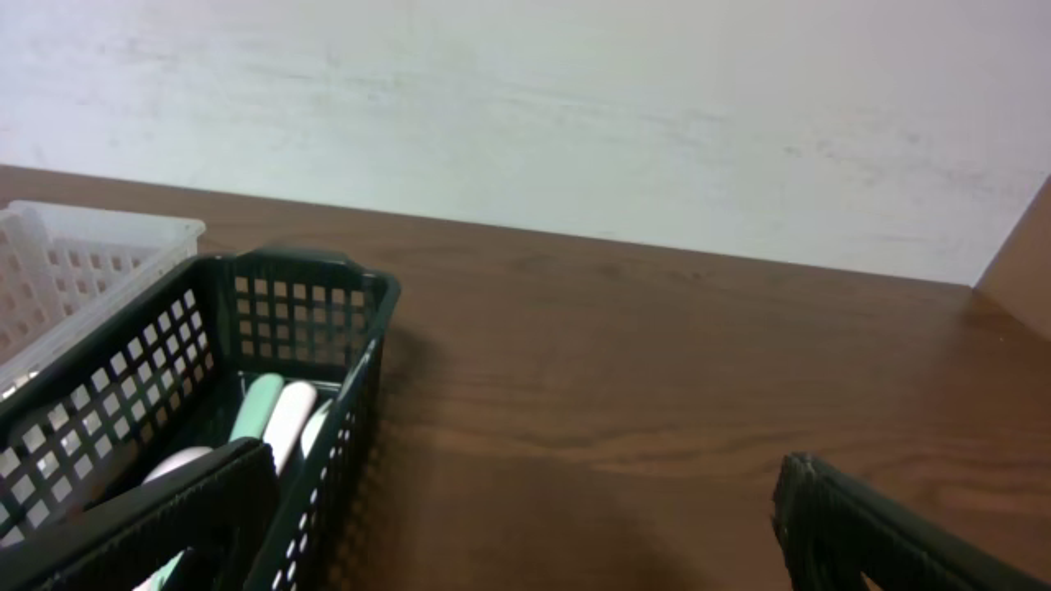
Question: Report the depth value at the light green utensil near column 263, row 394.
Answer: 32.7cm

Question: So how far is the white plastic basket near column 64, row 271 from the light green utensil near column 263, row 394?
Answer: 15.5cm

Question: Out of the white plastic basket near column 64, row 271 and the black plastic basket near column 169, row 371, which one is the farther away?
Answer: The white plastic basket

